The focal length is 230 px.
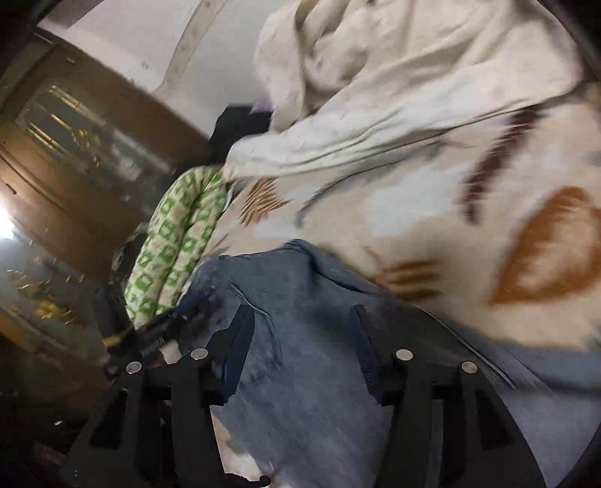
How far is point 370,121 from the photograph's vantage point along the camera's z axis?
0.918 feet

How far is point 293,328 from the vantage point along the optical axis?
0.712ft

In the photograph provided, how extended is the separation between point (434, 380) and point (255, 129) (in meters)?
0.603

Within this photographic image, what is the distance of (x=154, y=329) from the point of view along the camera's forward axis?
252 millimetres

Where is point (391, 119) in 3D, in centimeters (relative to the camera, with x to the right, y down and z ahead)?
(12.2, -17.2, 24.9)

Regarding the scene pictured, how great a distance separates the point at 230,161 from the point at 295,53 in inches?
12.71

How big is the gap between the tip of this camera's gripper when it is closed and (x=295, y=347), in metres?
0.102

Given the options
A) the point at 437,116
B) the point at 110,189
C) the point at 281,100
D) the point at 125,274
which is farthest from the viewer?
the point at 110,189

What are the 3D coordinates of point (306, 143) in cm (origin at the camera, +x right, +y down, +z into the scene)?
(1.4, -19.0, 37.8)

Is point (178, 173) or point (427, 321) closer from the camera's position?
point (427, 321)

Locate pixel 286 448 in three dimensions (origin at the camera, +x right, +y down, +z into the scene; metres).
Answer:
(-0.012, 0.188, 0.158)

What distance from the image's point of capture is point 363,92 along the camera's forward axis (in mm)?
300

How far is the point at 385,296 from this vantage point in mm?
181

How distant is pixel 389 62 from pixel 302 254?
1.041 ft

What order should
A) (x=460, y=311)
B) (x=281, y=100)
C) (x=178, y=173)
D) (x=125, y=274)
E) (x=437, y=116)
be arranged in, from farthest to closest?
(x=178, y=173) → (x=125, y=274) → (x=281, y=100) → (x=437, y=116) → (x=460, y=311)

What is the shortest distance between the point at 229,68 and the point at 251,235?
78.8 cm

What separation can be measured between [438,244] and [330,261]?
0.108 m

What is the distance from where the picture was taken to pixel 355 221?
27.0 centimetres

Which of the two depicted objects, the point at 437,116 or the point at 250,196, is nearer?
the point at 437,116

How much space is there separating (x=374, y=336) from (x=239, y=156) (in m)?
0.518

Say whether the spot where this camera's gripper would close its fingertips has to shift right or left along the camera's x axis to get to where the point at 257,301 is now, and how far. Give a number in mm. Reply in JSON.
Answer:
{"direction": "left", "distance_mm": 49}

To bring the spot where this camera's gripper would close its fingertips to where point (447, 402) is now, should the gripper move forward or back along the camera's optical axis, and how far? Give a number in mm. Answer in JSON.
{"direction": "back", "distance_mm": 73}

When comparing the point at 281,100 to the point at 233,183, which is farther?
the point at 233,183

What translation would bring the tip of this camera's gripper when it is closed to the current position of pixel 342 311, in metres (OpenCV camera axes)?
(0.038, 0.018, 0.067)

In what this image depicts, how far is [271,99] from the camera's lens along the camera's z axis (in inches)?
14.52

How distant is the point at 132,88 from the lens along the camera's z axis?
0.769m

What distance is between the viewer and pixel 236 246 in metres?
0.433
